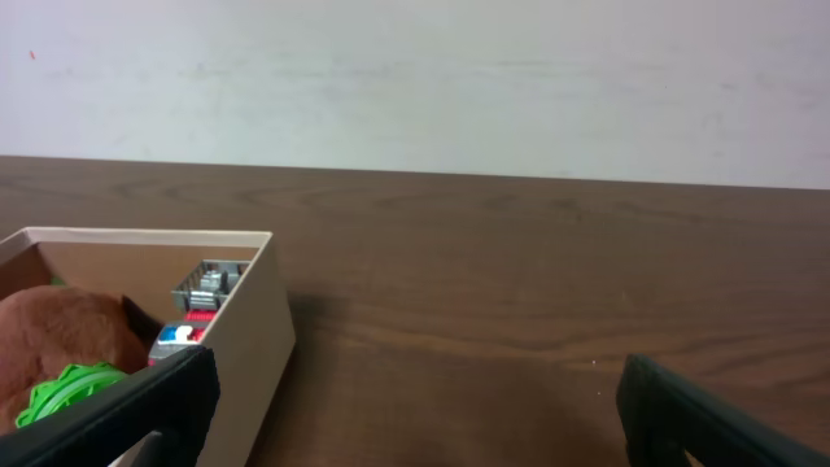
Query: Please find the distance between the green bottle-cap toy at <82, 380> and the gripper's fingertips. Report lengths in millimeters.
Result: 211
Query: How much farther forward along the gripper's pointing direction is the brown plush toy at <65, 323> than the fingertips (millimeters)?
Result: 123
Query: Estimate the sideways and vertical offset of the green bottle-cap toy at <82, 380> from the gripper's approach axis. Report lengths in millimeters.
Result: left: 170, then down: 87
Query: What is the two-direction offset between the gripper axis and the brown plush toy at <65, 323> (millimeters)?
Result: left: 199, then down: 76
